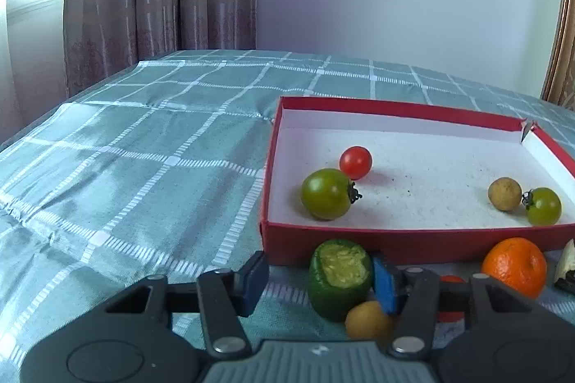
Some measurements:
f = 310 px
Relative to where the red cherry tomato at <356, 161> is, is the orange fruit at <516, 261> farther from the lens or closer to it? Answer in JSON. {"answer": "closer"}
Quick check: is the green tomato at <329, 192> less than 8 centimetres wide? Answer in JSON. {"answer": true}
Judging by the photo, is the green tomato at <329, 192> more to the left or more to the right than the orange fruit at <516, 261>? Answer in JSON. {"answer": "left"}
The red cherry tomato at <356, 161> is the target. Which way does the orange fruit at <516, 261> have to move in the image to reach it, right or left? Answer in JSON. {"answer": "left"}
Relative to the orange fruit at <516, 261>, is the red cherry tomato at <356, 161> up or down in the image? Answer in JSON. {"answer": "up"}
The orange fruit at <516, 261> won't move. To reach it, does the green tomato at <329, 192> go up or down in the image? Answer in JSON. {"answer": "down"}
